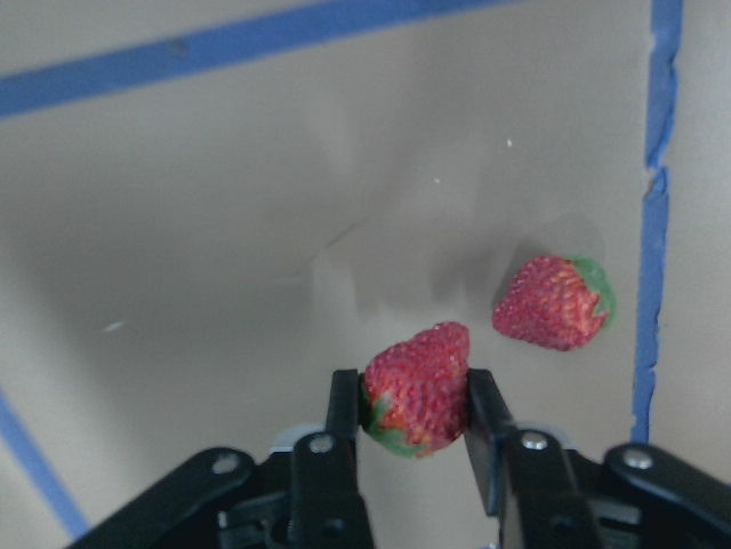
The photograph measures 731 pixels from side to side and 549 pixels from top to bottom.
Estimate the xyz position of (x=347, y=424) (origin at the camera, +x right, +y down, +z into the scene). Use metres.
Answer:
(-0.006, 0.035, 0.123)

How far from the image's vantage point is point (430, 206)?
172 millimetres

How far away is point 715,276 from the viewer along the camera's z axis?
201 mm

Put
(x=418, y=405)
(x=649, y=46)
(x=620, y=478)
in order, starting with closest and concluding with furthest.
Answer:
(x=620, y=478)
(x=418, y=405)
(x=649, y=46)

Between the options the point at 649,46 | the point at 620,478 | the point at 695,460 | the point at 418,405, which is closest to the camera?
the point at 620,478

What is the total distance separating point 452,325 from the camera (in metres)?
0.159

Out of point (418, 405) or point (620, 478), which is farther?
point (418, 405)

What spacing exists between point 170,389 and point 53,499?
0.069m

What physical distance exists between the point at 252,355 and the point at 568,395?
4.97 inches

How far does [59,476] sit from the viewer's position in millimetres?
198

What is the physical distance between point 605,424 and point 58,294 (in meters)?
0.214

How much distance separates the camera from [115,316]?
173 millimetres

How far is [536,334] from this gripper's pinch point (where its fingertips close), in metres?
0.046

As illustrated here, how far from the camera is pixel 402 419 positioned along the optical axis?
0.451 feet

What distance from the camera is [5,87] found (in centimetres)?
14.1

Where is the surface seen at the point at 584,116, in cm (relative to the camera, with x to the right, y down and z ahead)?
(6.5, -4.9, 16.7)

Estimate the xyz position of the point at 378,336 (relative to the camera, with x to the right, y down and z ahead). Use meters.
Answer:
(0.001, 0.023, 0.190)

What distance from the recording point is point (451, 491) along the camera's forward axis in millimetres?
230

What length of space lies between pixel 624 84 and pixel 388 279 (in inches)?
3.76

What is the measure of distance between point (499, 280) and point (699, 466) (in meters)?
0.150

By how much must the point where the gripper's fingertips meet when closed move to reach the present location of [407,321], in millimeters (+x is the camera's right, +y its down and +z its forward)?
(0, -21, 30)

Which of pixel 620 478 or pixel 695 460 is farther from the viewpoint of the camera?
pixel 695 460

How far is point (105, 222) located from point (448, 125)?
10.7cm

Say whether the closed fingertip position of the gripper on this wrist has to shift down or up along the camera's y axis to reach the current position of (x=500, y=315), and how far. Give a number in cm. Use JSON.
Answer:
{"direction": "up", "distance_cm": 2.4}

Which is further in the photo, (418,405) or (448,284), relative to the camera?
(448,284)

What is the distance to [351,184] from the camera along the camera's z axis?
0.165 metres

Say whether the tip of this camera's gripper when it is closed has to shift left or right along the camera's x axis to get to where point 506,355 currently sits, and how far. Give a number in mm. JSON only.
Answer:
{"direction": "right", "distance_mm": 39}
